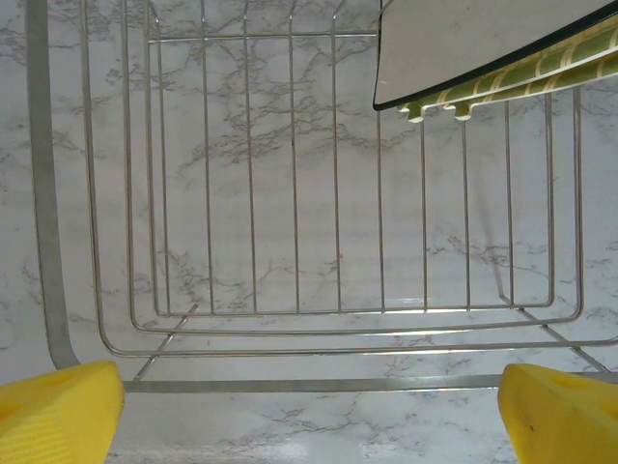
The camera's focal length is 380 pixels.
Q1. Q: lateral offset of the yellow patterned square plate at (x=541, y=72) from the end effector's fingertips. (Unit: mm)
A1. 112 to the right

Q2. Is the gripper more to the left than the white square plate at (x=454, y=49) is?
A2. Yes.

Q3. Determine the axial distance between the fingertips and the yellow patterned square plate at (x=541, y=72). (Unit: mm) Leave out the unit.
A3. 132

